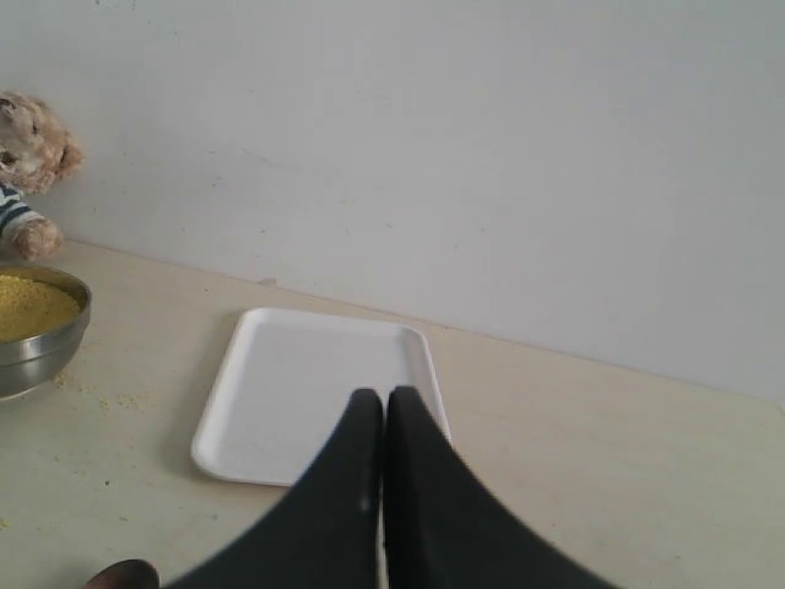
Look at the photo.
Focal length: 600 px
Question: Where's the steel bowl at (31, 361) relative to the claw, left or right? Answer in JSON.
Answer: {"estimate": "left"}

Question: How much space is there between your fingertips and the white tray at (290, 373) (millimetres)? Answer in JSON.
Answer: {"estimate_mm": 446}

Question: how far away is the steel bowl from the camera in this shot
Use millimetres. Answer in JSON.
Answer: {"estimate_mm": 433}

